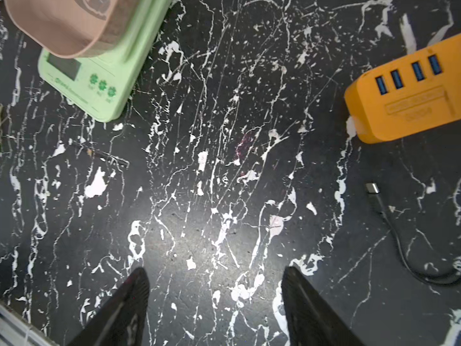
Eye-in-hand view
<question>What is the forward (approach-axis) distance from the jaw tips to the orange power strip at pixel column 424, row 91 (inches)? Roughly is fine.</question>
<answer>3 inches</answer>
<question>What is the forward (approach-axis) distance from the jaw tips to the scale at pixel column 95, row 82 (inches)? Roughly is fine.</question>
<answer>7 inches</answer>
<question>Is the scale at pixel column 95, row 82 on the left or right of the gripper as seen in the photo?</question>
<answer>Left</answer>
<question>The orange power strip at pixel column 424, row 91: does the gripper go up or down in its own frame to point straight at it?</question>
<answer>Up</answer>
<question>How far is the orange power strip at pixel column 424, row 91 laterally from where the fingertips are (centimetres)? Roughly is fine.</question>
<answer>Right 14 centimetres</answer>
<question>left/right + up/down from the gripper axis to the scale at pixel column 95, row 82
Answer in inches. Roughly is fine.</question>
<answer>Left 5 inches, up 2 inches</answer>
